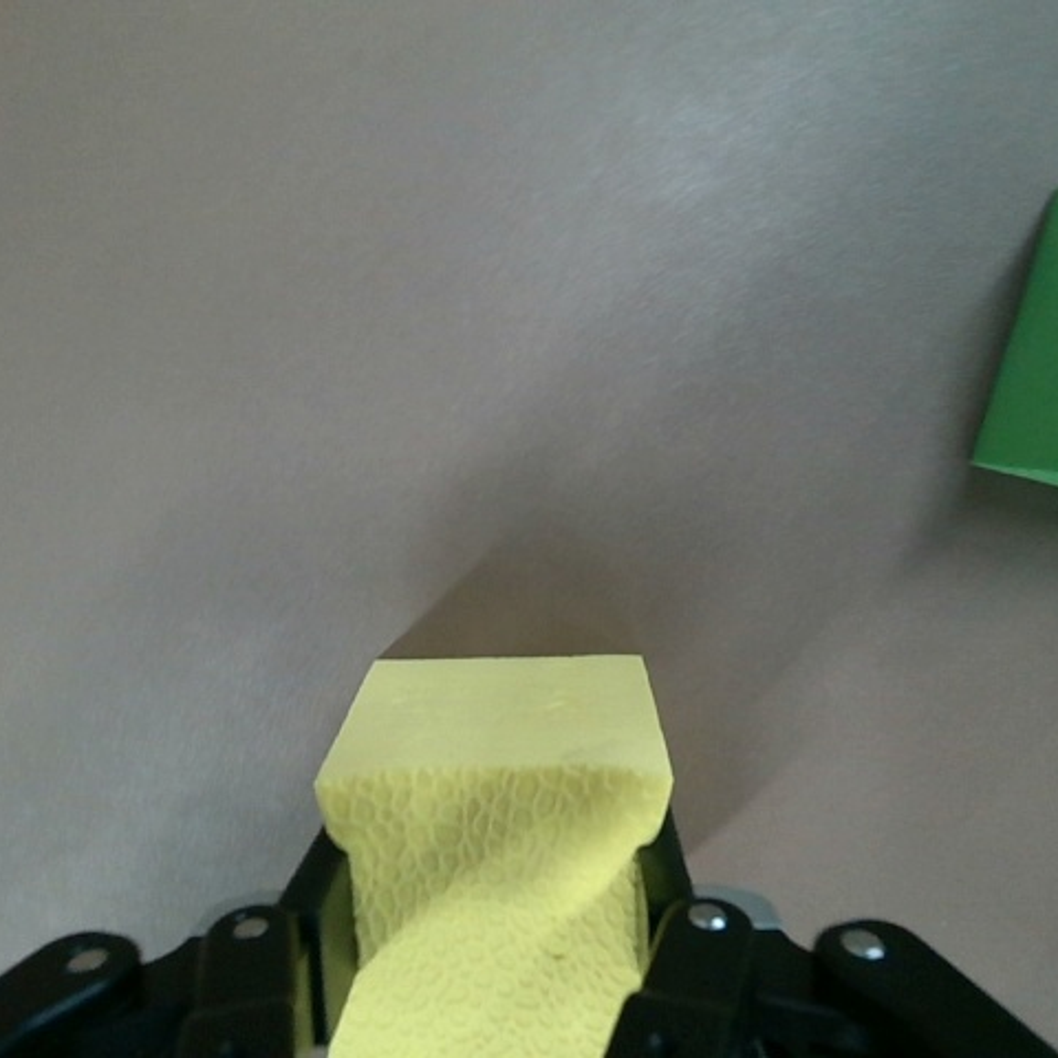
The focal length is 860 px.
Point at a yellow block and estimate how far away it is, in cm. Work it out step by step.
Location: (494, 787)
Endpoints: (349, 857), (633, 857)
Span in the image = 633 - 349 = 284 px
Physical span ≈ 4.6 cm
Depth = focal length * physical span / span in the image = 860 * 4.6 / 284 = 13.9 cm
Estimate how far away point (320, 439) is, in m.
0.188
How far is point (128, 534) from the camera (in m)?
0.191
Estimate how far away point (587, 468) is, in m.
0.188
